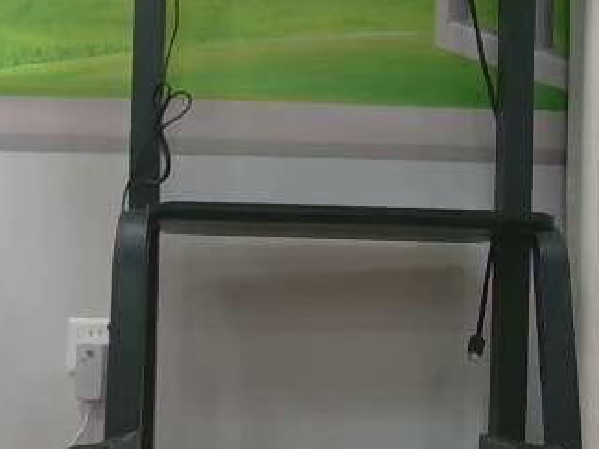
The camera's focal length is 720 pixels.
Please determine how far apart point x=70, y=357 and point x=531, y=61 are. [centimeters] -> about 80.8 cm
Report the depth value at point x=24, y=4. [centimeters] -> about 112.4 cm
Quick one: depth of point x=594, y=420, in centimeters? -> about 100.6 cm
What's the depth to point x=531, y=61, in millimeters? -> about 1052 mm
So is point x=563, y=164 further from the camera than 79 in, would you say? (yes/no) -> no
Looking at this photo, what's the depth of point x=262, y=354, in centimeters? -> about 111.3 cm
